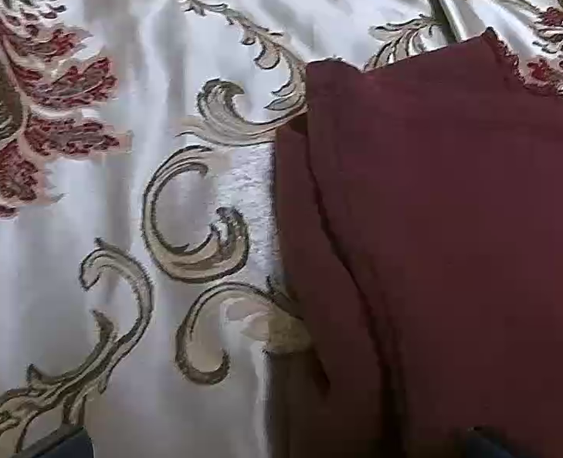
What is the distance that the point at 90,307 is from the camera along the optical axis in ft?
0.666

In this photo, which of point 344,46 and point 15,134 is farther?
point 344,46

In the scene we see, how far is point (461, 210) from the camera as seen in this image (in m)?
0.244

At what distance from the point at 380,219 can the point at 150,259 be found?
93mm

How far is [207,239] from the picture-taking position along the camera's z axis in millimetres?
227

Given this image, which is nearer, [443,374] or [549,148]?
[443,374]

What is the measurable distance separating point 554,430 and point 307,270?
0.356 feet

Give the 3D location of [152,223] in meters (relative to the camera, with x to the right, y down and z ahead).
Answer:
(-0.052, -0.003, 0.231)

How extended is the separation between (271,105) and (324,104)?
3.0 cm

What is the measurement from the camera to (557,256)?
0.234 meters

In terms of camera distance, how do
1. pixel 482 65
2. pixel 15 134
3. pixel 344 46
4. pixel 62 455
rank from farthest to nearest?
pixel 344 46 > pixel 482 65 > pixel 15 134 > pixel 62 455

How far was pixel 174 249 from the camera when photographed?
22.5cm

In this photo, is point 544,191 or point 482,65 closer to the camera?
point 544,191

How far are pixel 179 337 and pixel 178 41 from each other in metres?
0.171

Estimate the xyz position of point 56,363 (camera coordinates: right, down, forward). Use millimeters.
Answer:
(-79, 46, 187)

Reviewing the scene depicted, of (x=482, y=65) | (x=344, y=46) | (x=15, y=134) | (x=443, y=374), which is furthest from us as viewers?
(x=344, y=46)

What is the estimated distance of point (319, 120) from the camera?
260 millimetres

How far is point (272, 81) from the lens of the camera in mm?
295

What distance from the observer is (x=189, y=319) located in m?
0.206

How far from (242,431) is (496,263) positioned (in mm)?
123

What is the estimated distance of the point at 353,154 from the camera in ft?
0.833

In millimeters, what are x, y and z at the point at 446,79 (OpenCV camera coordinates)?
(86, -79, 288)

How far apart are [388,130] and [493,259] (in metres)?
0.081
